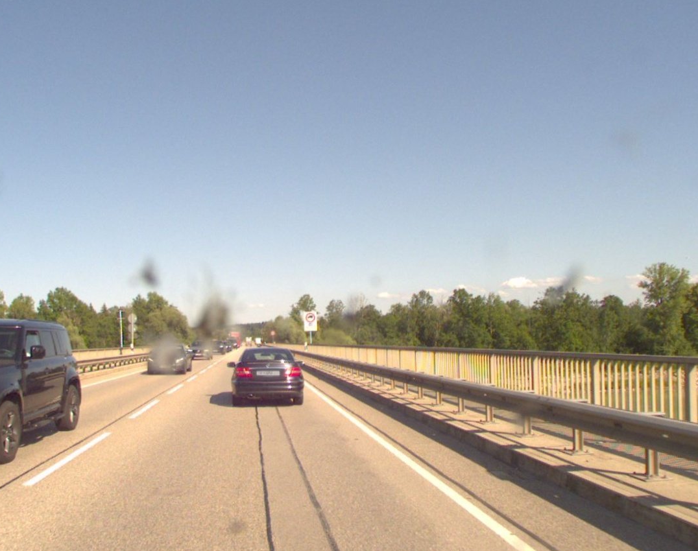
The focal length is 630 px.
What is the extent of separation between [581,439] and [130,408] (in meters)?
9.39

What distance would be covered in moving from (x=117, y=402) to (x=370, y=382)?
25.5ft

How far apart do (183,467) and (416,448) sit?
3287 mm

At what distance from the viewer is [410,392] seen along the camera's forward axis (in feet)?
50.6

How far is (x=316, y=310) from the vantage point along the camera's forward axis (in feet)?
167

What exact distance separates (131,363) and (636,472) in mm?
33772

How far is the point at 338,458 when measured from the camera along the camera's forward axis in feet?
26.3

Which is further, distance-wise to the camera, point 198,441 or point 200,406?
point 200,406

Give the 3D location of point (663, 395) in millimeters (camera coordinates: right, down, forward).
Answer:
(3593, 1434, 8053)

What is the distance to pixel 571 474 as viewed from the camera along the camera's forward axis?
6.47 metres

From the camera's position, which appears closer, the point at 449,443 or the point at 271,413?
the point at 449,443

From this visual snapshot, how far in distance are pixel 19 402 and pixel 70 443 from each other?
1357mm

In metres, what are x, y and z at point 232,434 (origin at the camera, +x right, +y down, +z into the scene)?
(-1.95, 2.55, 9.88)

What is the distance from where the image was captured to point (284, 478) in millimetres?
6723

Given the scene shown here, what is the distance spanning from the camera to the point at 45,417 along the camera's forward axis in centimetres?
894

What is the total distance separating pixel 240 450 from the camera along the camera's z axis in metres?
8.37

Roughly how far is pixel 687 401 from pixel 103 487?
6.44m

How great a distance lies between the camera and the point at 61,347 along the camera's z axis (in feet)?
33.6

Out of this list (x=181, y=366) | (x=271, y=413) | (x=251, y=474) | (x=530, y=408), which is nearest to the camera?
(x=251, y=474)

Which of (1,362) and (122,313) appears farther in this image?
(122,313)

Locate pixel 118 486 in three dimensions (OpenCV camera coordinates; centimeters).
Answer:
(-244, 217, 612)

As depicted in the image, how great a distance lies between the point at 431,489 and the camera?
6.41 meters

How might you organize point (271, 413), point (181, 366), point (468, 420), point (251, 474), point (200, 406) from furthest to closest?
1. point (181, 366)
2. point (200, 406)
3. point (271, 413)
4. point (468, 420)
5. point (251, 474)
